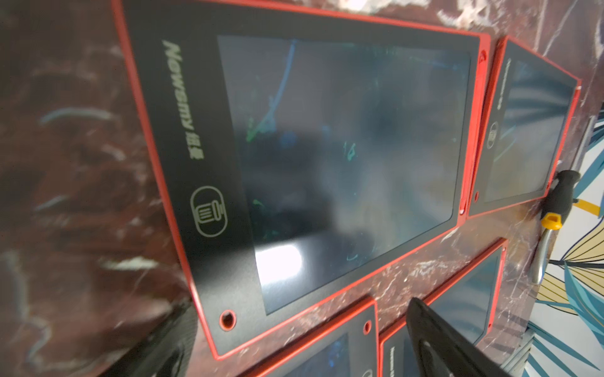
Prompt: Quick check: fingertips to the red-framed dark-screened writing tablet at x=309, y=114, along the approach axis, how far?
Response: The red-framed dark-screened writing tablet at x=309, y=114 is 4.1 centimeters ahead.

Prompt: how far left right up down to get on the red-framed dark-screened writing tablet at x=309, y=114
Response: The offset is 0.4 centimeters right and 7.2 centimeters up.

